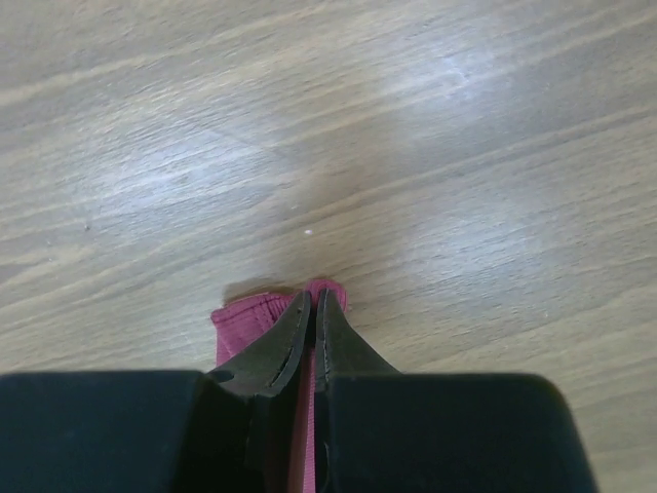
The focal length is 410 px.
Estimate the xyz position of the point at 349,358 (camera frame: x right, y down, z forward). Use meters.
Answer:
(0.004, 0.023, 0.085)

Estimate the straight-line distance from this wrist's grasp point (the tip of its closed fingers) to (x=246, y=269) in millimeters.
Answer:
30

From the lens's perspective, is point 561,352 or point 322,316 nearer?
point 322,316

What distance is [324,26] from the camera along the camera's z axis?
13.2 centimetres

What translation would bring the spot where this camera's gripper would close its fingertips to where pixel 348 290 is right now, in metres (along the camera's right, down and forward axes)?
(0.012, -0.003, 0.009)

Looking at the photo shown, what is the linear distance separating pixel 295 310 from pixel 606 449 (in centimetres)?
15.9

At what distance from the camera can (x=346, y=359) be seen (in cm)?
8.4

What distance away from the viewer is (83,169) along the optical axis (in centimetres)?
14.8

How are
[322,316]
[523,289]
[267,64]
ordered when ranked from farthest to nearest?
1. [523,289]
2. [267,64]
3. [322,316]

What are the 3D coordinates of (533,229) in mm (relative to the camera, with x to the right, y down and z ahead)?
(75, -7, 150)

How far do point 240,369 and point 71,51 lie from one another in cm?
12.8

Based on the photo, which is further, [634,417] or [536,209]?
[634,417]

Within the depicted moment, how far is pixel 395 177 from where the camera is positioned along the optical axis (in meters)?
0.146

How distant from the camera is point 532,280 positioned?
0.155 meters

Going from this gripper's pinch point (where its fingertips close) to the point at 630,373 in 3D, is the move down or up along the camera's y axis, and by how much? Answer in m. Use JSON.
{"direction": "down", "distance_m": 0.032}

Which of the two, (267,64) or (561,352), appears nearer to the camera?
(267,64)

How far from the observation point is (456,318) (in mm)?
161

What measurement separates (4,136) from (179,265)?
76 millimetres

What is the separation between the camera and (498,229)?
0.492 ft

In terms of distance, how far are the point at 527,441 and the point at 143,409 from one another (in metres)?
0.030

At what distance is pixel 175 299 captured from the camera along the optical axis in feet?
0.530

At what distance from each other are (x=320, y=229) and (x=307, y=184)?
1.7cm

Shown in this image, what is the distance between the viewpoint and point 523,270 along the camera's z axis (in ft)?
0.506

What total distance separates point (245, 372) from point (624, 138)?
5.82 inches

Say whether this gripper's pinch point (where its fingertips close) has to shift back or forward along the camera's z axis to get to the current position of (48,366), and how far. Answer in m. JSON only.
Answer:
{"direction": "forward", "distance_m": 0.023}

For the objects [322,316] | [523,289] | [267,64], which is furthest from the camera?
[523,289]

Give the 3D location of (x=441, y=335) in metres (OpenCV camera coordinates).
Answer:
(0.045, 0.034, 0.163)
